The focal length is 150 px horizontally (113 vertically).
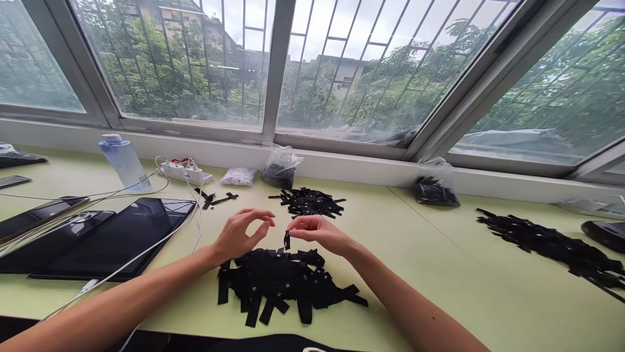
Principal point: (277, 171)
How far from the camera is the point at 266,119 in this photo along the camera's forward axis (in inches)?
24.31

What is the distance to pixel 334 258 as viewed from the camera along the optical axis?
0.333 meters

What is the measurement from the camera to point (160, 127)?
2.262 feet

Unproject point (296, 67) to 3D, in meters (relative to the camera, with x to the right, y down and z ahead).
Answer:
(0.606, -4.530, 4.992)

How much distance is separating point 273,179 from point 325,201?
203 millimetres

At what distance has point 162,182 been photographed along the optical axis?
56.2cm

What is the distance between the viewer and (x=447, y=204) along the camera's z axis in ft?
1.972

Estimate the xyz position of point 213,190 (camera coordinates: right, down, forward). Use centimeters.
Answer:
(-22.0, 8.0, 52.3)

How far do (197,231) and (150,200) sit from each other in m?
0.308

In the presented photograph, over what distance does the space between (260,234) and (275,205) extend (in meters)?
0.214

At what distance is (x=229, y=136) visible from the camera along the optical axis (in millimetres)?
714

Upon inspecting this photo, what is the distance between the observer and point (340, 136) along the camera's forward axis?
86.4 centimetres

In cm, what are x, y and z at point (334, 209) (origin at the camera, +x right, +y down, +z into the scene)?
(18.6, 15.7, 50.0)

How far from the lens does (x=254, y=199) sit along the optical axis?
514 mm

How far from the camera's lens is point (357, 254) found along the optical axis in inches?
10.97
